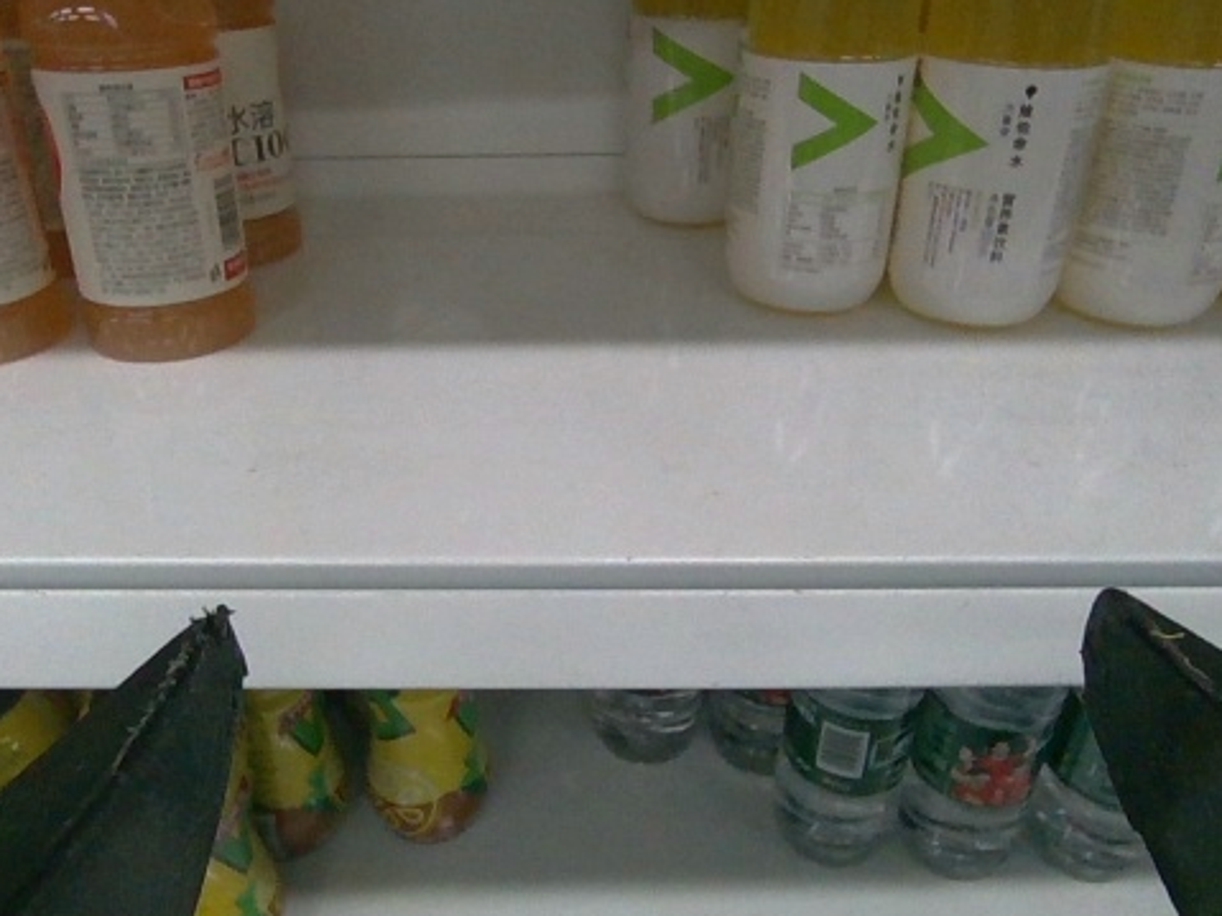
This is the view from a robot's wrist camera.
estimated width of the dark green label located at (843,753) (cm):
6
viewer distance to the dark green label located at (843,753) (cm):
49
